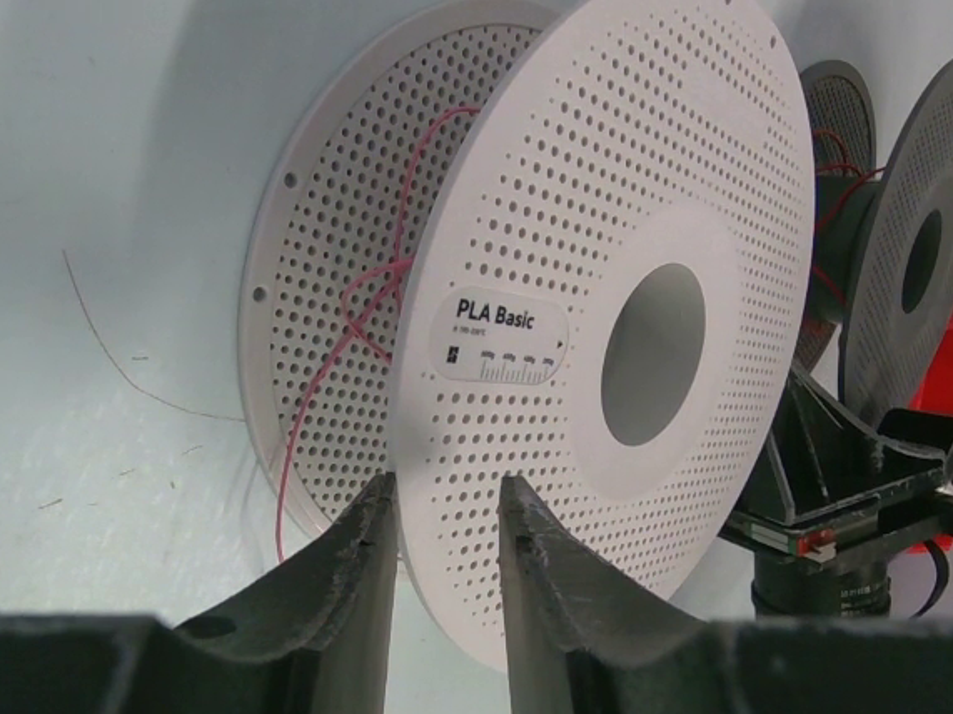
1. A box must be placed so both the white perforated spool @ (631, 170) and the grey spool @ (922, 221) are to its left in the image. Which one should it sit just beside, the grey spool @ (922, 221) or the white perforated spool @ (631, 170)?
A) the grey spool B) the white perforated spool
A) the grey spool
2. Switching this landscape shot to portrait by rotating it 90 degrees to the left, is the grey spool @ (922, 221) below or above the white perforated spool @ (631, 170)?
A) below B) above
B) above
3. Suppose a person claims the grey spool @ (922, 221) is farther from the lens than the white perforated spool @ (631, 170). Is that person right or wrong?
A) wrong B) right
B) right
4. Would the white perforated spool @ (631, 170) take up more of the picture if it were relocated to the grey spool @ (922, 221)'s position?
A) yes B) no
B) no
